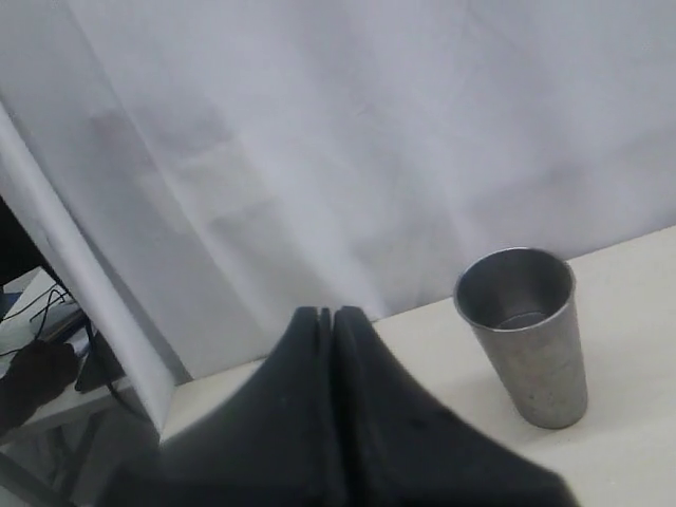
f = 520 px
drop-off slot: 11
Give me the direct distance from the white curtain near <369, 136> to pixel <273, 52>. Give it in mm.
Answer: 121mm
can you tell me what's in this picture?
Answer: a plain silver metal cup stands on a light-coloured table in front of a white curtain, with dark gripper fingers at the bottom and some cables and dark items off to the left.
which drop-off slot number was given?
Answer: the drop-off slot is 11.
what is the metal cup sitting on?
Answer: it's sitting on a pale table top.
